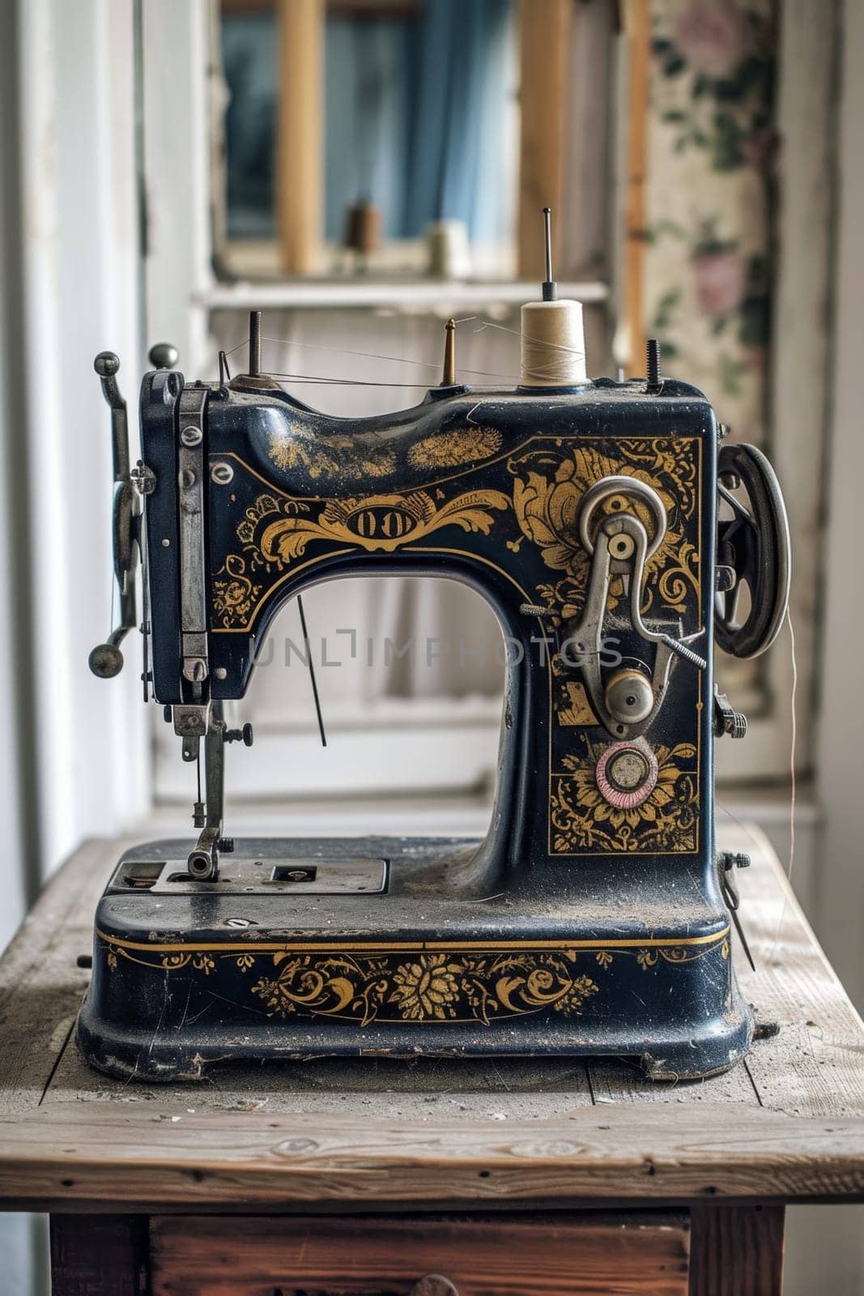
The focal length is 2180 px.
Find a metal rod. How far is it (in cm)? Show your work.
Location: (548, 280)
Endpoints: (546, 207), (550, 301)
Apparent span = sqrt((550 - 546)^2 + (301 - 207)^2) = 94 px
Real span: about 4.6 cm
Distance = focal length * real span / apparent span = 2180 * 4.6 / 94 = 106.7 cm
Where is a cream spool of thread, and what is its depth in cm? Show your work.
Location: (553, 345)
Endpoints: (552, 302), (553, 386)
Apparent span = sqrt((553 - 552)^2 + (386 - 302)^2) = 84 px
Real span: about 4.2 cm
Distance = focal length * real span / apparent span = 2180 * 4.2 / 84 = 109.0 cm
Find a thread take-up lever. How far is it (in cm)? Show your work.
Location: (122, 522)
Endpoints: (112, 351), (117, 673)
Apparent span = sqrt((117 - 112)^2 + (673 - 351)^2) = 322 px
Real span: about 15.7 cm
Distance = focal length * real span / apparent span = 2180 * 15.7 / 322 = 106.3 cm
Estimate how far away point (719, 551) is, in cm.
109.7
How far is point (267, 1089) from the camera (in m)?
1.044
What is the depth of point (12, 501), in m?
1.467
